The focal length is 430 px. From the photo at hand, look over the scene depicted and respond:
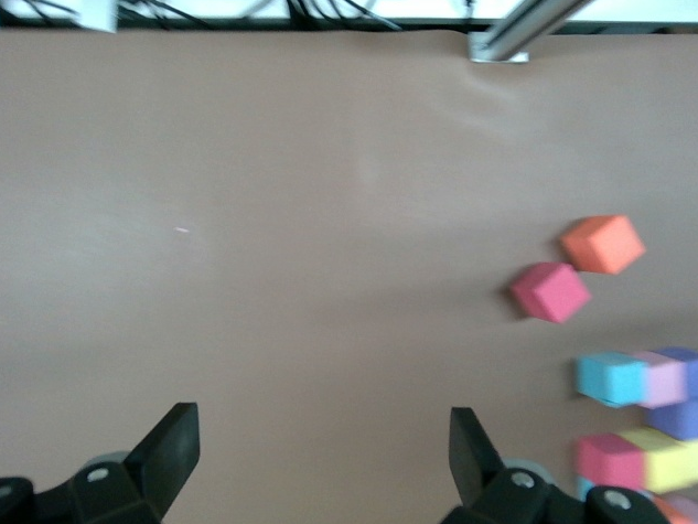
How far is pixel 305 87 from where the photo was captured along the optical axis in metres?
0.558

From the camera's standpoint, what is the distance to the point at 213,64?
536 mm

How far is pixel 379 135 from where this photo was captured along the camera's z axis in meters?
0.579

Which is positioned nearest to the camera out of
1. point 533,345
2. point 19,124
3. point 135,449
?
point 135,449

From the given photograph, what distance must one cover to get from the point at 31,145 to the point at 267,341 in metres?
0.366

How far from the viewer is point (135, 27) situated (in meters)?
0.521

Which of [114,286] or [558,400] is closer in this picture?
[114,286]

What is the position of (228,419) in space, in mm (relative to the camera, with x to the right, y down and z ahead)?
(-159, 209, 562)

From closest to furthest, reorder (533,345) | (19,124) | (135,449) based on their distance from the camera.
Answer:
1. (135,449)
2. (19,124)
3. (533,345)

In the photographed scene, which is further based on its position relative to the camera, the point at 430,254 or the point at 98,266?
the point at 430,254

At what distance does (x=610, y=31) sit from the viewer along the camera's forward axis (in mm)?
637

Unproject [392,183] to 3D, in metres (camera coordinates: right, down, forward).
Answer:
(0.059, -0.107, 0.585)

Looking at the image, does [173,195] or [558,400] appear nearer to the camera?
[173,195]

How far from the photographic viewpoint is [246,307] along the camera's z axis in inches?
22.00

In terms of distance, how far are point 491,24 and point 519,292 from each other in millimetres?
383

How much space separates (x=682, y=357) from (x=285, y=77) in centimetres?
70.6

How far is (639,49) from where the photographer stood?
2.112ft

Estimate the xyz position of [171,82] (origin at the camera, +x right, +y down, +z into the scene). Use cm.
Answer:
(-21.9, -22.2, 52.8)

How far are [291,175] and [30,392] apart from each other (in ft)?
1.367

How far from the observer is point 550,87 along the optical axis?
0.621 meters

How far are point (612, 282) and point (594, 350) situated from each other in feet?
0.356

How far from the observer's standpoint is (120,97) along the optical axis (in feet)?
1.702

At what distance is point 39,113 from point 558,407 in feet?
2.664
